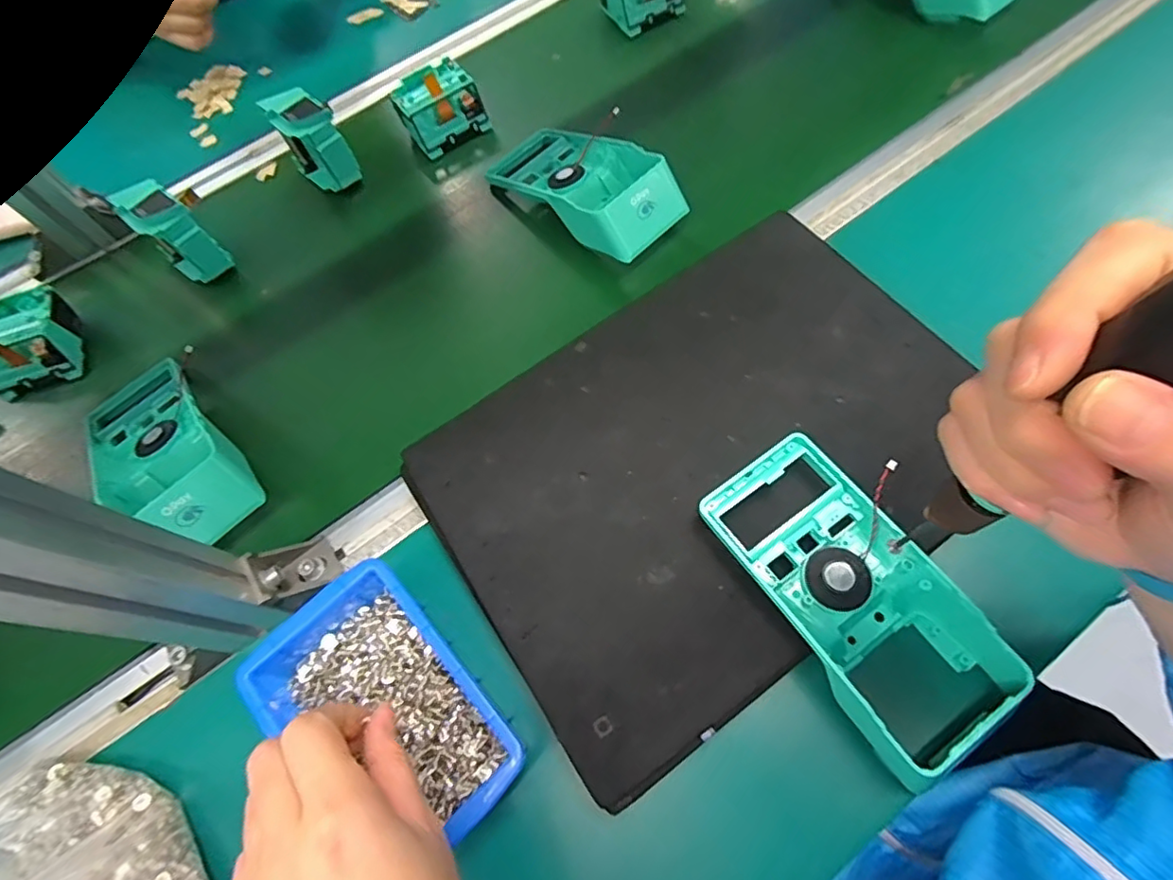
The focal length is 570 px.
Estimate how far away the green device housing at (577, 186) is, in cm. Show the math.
Endpoints: (528, 137), (669, 230)
Real span ≈ 14.6 cm
Span in the image = √((669 - 528)² + (230 - 137)²) = 169 px
Distance from the camera = focal length × real span / span in the image = 570 × 14.6 / 169 = 49.2 cm
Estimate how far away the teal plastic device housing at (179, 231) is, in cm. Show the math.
Endpoints: (124, 189), (221, 277)
Real span ≈ 11.6 cm
Span in the image = √((221 - 124)² + (277 - 189)²) = 131 px
Distance from the camera = focal length × real span / span in the image = 570 × 11.6 / 131 = 50.5 cm
